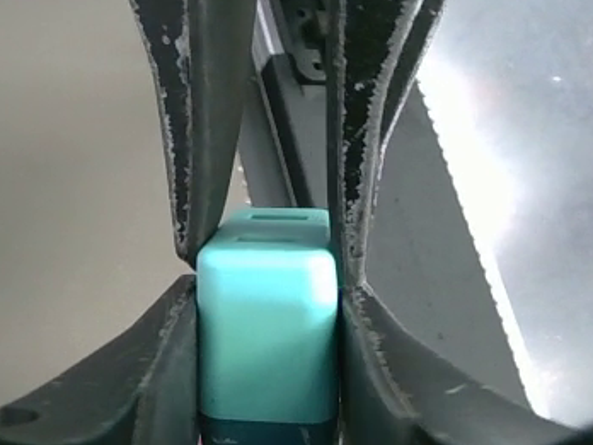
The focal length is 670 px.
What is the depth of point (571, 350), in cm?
44.7
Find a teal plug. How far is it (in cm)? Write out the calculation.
Pixel: (266, 270)
Edge pixels: (200, 342), (334, 342)
Apparent span = 334 − 200 = 134 px
Physical span ≈ 2.4 cm
Distance = focal length × physical span ÷ apparent span = 670 × 2.4 ÷ 134 = 12.0 cm
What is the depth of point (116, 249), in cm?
33.0
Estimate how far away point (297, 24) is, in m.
0.428
